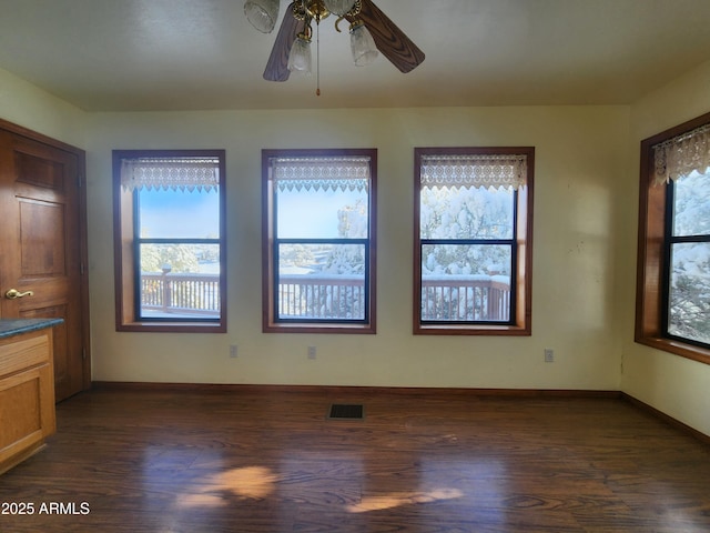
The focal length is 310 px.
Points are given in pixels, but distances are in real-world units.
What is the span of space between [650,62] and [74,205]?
4.55 m

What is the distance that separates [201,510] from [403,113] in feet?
9.94

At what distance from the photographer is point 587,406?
8.49 feet

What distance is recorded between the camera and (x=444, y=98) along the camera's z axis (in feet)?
8.39

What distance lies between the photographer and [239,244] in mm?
2832

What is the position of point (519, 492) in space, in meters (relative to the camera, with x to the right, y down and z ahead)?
(0.87, 1.20, 1.66)

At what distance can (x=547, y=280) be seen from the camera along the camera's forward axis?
8.99 ft

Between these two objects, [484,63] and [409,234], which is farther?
[409,234]

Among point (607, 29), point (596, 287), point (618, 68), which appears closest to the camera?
point (607, 29)

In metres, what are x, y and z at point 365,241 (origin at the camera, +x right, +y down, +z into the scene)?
(0.10, -0.23, 2.90)

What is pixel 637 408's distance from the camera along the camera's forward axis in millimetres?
2559

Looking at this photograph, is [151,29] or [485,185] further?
[485,185]

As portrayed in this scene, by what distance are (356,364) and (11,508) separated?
7.08ft

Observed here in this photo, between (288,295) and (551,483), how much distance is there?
7.59 ft

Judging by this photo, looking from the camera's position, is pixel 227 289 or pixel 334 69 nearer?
pixel 334 69

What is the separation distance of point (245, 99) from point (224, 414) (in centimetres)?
255

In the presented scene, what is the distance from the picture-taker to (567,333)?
2754 mm

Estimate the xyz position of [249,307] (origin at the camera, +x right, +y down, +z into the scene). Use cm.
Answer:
(-96, 37, 285)

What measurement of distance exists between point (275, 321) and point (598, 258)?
115 inches

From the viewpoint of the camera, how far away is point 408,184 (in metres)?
2.75

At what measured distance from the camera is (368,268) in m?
2.89

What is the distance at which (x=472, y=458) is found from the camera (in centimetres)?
194

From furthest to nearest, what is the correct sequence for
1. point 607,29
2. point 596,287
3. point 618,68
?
1. point 596,287
2. point 618,68
3. point 607,29
